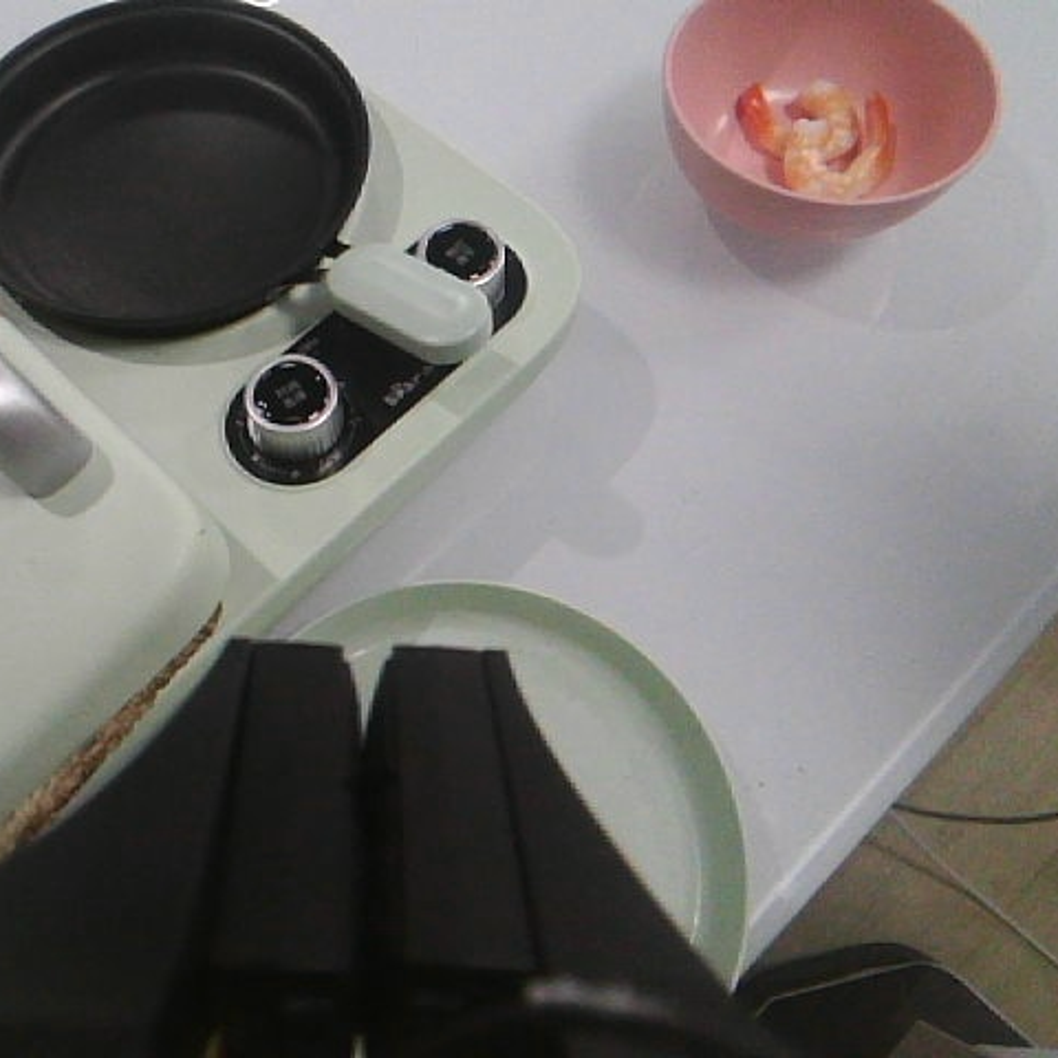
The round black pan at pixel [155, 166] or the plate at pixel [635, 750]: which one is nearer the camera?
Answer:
plate
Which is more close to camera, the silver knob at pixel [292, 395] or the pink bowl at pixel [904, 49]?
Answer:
silver knob
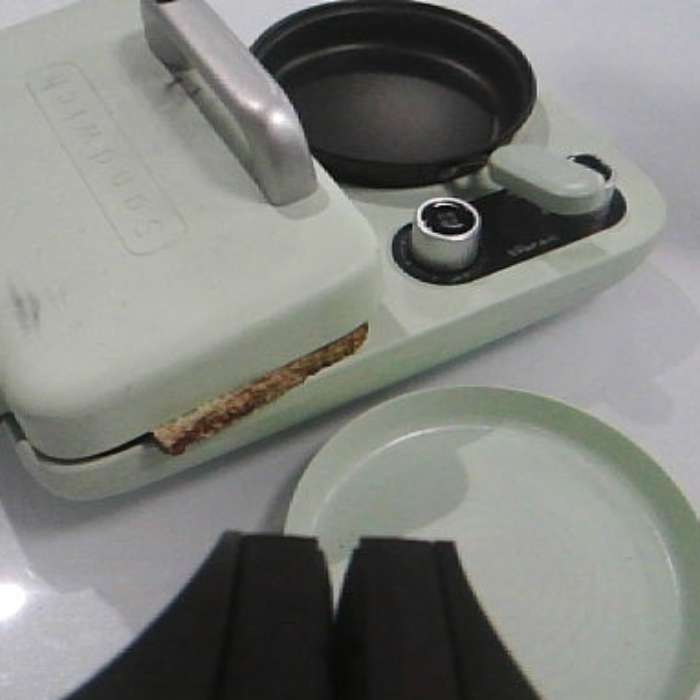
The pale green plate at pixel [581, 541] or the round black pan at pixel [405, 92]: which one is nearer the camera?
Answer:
pale green plate
